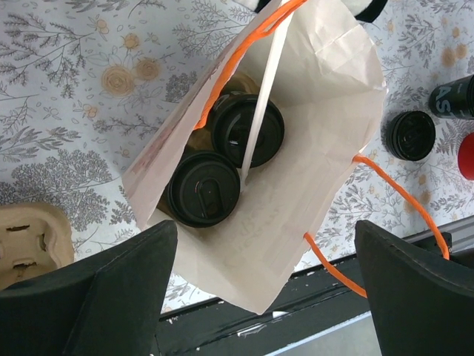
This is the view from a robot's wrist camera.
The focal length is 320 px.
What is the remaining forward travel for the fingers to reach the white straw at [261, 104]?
Roughly 17.9cm.

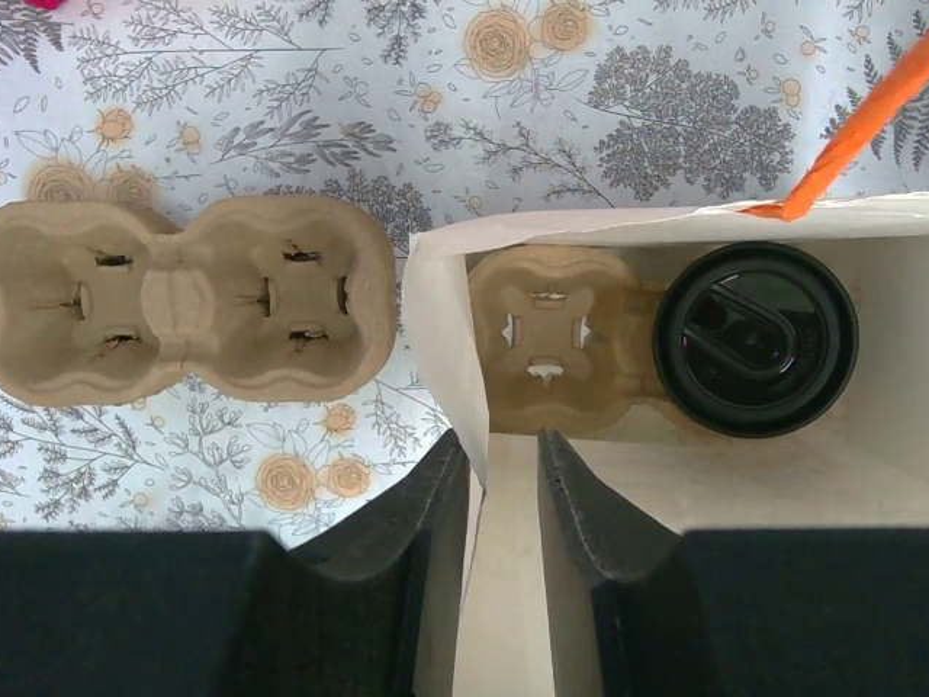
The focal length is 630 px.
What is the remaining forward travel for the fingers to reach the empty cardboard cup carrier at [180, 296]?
Roughly 14.4cm.

